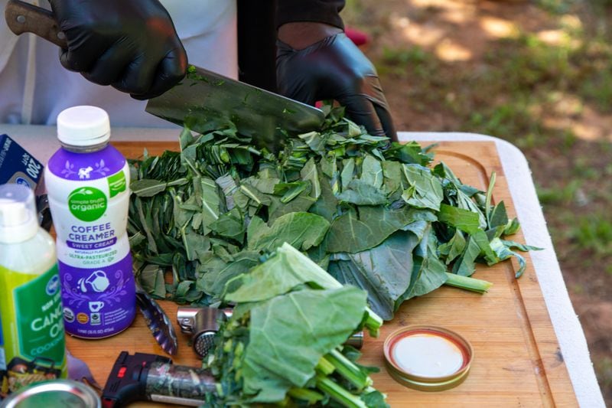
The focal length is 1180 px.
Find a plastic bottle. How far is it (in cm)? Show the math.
Position in the image: (90, 223)
Edge pixels: (81, 106), (102, 336)
Apparent size = √((102 − 81)² + (336 − 106)²) = 231 px
Physical size ≈ 18.4 cm
Distance = focal length × physical size / apparent size = 1180 × 18.4 / 231 = 94.0 cm
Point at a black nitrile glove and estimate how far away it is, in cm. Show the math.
Position in the image: (336, 80)
Edge pixels: (278, 47), (392, 122)
Apparent size = √((392 − 278)² + (122 − 47)²) = 136 px
Physical size ≈ 14.4 cm
Distance = focal length × physical size / apparent size = 1180 × 14.4 / 136 = 124.9 cm
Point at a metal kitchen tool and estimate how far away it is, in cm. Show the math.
Position in the image: (210, 327)
Edge pixels: (178, 324), (362, 341)
Apparent size = √((362 − 178)² + (341 − 324)²) = 185 px
Physical size ≈ 15.4 cm
Distance = focal length × physical size / apparent size = 1180 × 15.4 / 185 = 98.2 cm
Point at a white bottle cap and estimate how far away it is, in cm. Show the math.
Position in the image: (83, 126)
Edge pixels: (57, 126), (109, 125)
Apparent size = √((109 − 57)² + (126 − 125)²) = 52 px
Physical size ≈ 4.0 cm
Distance = focal length × physical size / apparent size = 1180 × 4.0 / 52 = 90.8 cm
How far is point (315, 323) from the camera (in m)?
0.88
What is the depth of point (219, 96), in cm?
112.4
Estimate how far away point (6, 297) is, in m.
0.87
